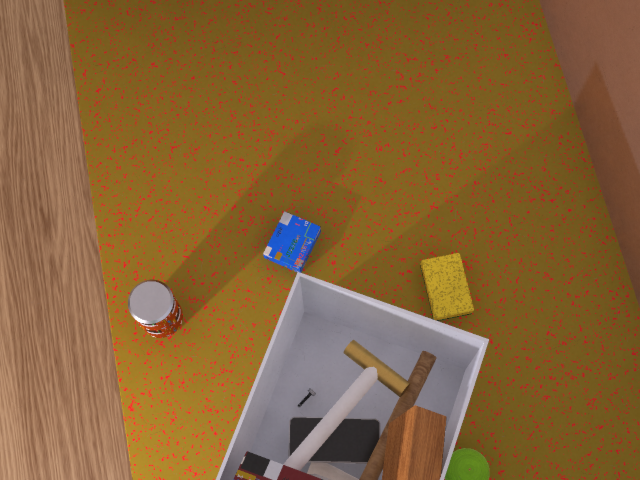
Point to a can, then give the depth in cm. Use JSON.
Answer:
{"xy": [155, 308], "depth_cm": 154.6}

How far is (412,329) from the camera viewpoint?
1496 mm

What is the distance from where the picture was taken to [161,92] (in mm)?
1791

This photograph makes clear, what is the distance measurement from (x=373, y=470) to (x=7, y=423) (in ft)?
3.931

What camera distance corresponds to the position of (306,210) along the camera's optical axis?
1713 millimetres

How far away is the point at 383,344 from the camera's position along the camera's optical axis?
163.1 centimetres

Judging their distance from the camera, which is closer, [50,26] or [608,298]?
[608,298]

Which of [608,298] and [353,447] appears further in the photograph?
[608,298]

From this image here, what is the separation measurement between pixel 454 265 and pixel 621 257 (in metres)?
0.296

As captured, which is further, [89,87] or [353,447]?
[89,87]

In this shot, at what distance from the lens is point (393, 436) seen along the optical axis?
1425mm

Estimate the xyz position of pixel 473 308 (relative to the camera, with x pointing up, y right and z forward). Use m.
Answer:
(-0.116, 0.259, 1.626)

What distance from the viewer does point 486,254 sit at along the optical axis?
5.518 ft

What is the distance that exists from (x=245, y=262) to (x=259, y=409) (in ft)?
0.939

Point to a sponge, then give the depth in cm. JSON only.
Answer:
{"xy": [446, 287], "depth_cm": 163.7}

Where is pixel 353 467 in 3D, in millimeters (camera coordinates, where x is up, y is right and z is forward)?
(-370, 54, 1567)

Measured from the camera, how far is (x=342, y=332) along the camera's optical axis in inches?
64.51

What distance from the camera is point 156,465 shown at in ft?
5.169

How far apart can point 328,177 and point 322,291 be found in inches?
12.46
